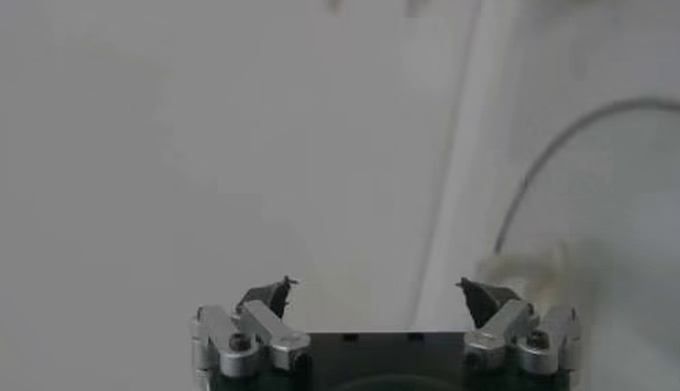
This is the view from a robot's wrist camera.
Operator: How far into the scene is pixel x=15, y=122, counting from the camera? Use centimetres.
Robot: 55.8 centimetres
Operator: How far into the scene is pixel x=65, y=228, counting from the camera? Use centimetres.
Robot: 58.5 centimetres
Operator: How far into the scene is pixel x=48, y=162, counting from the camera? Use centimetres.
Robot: 57.1 centimetres
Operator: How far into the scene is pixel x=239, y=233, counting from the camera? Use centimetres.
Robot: 61.6 centimetres
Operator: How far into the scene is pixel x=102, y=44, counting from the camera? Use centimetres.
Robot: 56.1 centimetres
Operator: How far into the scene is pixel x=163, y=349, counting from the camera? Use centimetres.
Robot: 62.5 centimetres
